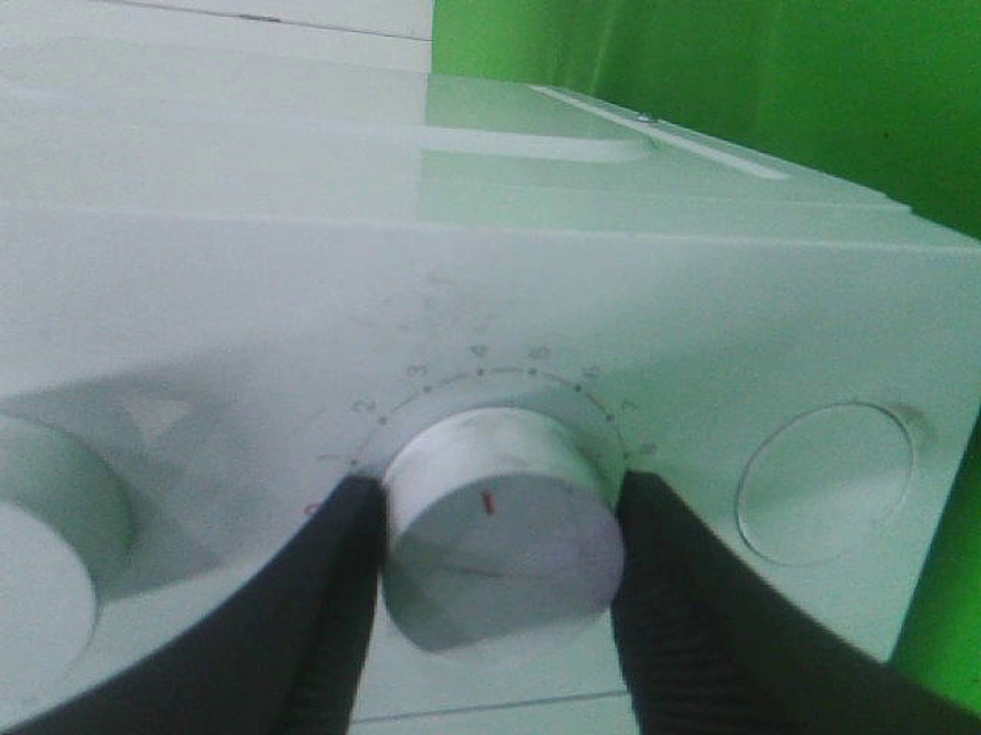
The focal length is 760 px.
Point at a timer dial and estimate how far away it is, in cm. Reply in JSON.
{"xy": [508, 561], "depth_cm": 10.6}
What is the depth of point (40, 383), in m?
0.10
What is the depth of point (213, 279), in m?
0.10
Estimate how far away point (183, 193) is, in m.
0.10
